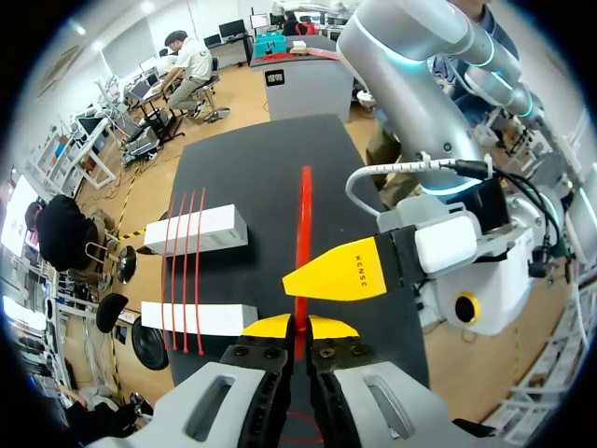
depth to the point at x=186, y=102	157 centimetres.
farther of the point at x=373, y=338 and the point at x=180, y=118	The point at x=180, y=118.
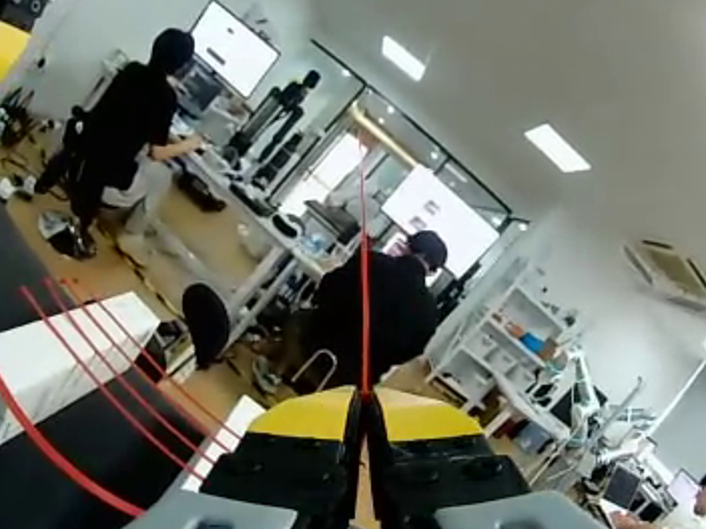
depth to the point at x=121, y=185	167 centimetres.
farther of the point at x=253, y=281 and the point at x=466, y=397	The point at x=466, y=397.
